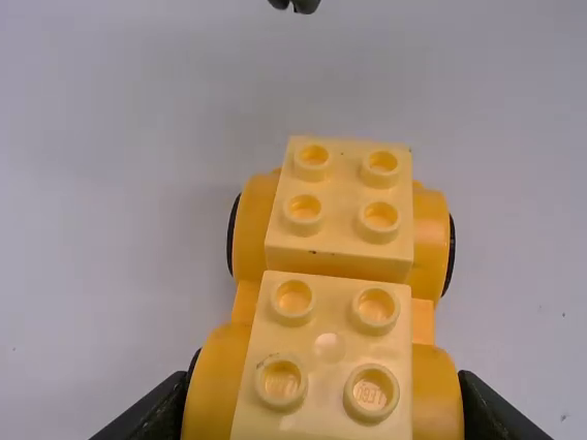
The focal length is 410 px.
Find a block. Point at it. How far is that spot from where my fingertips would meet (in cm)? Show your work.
Where the fingertips would meet: at (316, 396), depth: about 9.5 cm
Block: at (322, 418), depth: about 7.0 cm
Ahead = object depth - fingertip depth = 7.0 - 9.5 = -2.5 cm
Right of the fingertips: about 0.1 cm
Down from the fingertips: about -0.5 cm
Straight-line distance = sqrt(ahead^2 + right^2 + down^2) = sqrt((-2.5)^2 + 0.1^2 + (-0.5)^2) = 2.6 cm
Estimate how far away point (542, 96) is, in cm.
18.2
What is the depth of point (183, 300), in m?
0.124
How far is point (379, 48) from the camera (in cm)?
19.9
